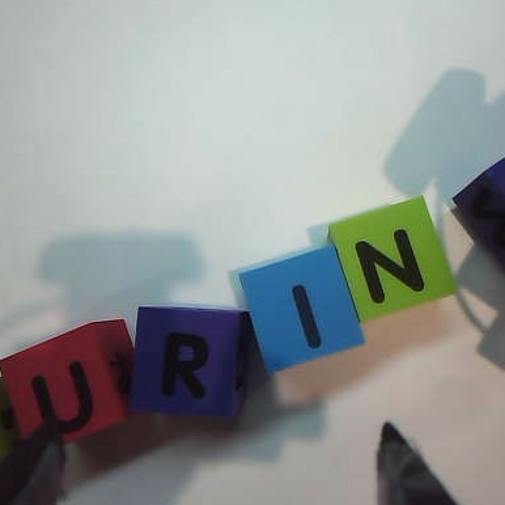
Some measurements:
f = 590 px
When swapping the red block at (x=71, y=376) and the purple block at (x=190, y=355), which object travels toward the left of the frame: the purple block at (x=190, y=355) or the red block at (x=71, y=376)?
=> the purple block
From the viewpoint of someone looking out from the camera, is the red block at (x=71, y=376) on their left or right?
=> left
